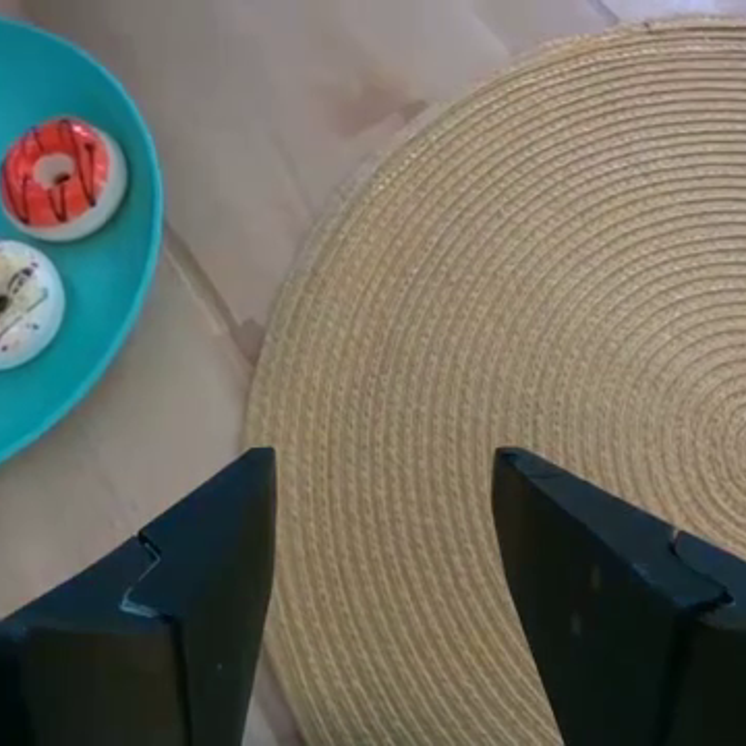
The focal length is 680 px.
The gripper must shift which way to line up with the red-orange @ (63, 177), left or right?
It's left for the red-orange @ (63, 177).
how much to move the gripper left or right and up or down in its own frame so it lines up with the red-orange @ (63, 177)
Shift 11.4 cm left and 3.5 cm up.
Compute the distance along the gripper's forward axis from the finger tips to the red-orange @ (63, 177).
16.9 cm in the pointing direction.
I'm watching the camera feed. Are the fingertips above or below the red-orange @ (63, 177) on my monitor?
The fingertips appear below the red-orange @ (63, 177) in the image.
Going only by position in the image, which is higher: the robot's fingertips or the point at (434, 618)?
The robot's fingertips are higher in the image.
